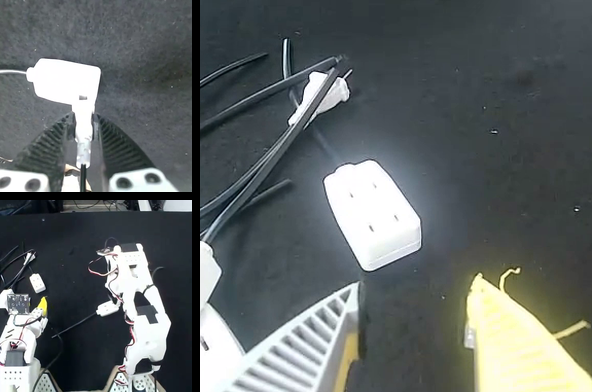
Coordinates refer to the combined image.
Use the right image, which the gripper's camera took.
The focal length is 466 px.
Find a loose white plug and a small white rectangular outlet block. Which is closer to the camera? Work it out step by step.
Loose white plug: at (336, 93), depth: about 27.0 cm
Small white rectangular outlet block: at (372, 217), depth: about 20.3 cm
Compare the depths: 20.3 < 27.0
Answer: small white rectangular outlet block
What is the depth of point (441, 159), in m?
0.255
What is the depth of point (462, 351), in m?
0.191
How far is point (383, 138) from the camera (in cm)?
26.4
